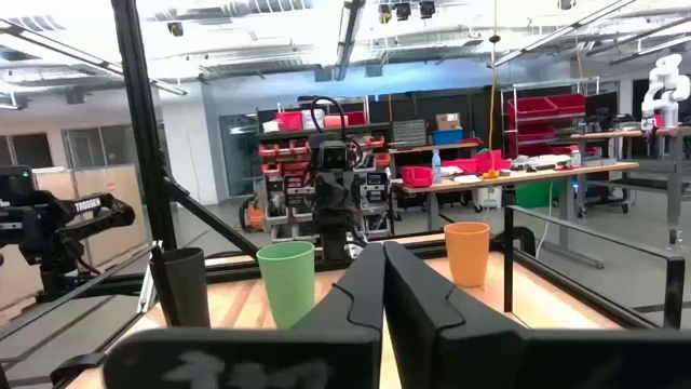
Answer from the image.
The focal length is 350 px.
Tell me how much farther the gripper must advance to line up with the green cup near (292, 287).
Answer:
~322 mm
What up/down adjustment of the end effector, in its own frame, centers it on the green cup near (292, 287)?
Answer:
down by 240 mm
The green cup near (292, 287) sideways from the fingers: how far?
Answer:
left by 89 mm
